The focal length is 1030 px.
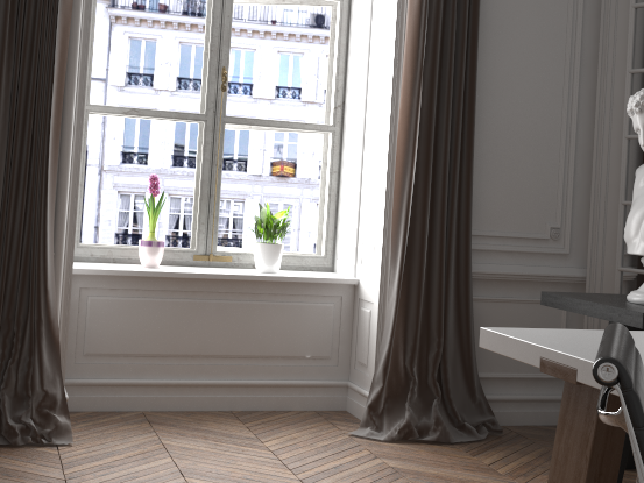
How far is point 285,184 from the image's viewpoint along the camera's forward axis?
851 cm

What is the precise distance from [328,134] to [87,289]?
1.65m

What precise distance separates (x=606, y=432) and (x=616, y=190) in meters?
2.78

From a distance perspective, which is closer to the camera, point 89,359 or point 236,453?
point 236,453

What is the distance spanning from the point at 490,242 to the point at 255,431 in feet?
4.99

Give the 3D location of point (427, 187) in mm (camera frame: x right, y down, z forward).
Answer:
(513, -261, 4979)

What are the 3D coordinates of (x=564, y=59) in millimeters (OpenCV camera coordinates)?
(1273, -954, 5350)

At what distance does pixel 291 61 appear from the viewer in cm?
847

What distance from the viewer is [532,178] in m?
5.33

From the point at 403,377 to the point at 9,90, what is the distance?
88.8 inches

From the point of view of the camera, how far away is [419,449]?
4705 mm

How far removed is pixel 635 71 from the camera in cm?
512

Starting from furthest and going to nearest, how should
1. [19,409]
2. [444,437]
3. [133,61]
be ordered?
[133,61]
[444,437]
[19,409]

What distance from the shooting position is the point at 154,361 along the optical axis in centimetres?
514

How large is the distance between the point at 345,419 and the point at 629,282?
62.0 inches

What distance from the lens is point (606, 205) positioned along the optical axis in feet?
17.3

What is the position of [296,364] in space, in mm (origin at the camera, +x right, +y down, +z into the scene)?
(-132, 632, 5371)

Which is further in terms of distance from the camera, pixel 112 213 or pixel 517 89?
pixel 112 213

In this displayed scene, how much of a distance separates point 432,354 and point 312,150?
3793mm

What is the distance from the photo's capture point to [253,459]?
4.36 metres

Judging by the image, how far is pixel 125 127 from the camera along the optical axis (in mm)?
8168

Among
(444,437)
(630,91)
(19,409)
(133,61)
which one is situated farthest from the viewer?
(133,61)

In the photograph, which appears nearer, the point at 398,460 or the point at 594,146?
the point at 398,460
